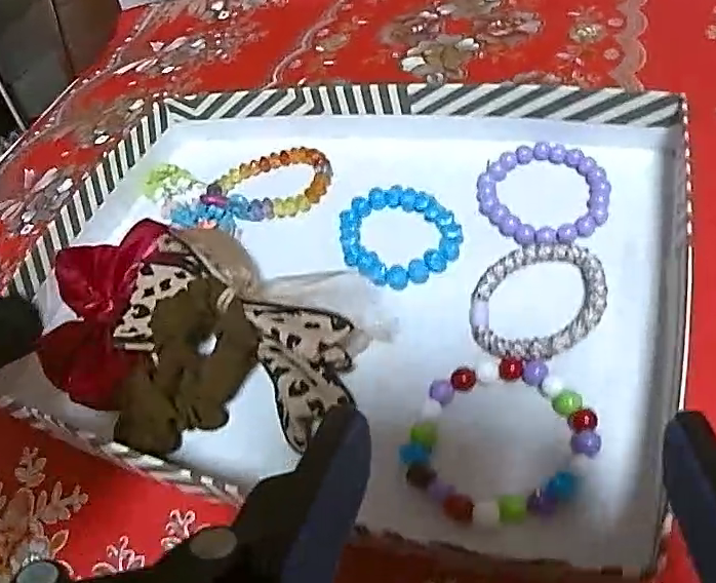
For the spot at x=68, y=7 and the spot at x=410, y=262, which is farther from the camera? Tell me briefly.
The spot at x=68, y=7 is farther.

Work out how far the spot at x=423, y=45 is from the camera's viewpoint. (Unit: cm) Tell me briefly.
43.6 centimeters, roughly.

Could you estimate how far the spot at x=489, y=116 is from the camera in cm? Tell me briefly.
31.8 centimeters from the camera.

Give the depth of the spot at x=613, y=403 relative to the camera. (Unit: cm) Tell me briefly.
The camera is 21.0 centimeters from the spot at x=613, y=403.

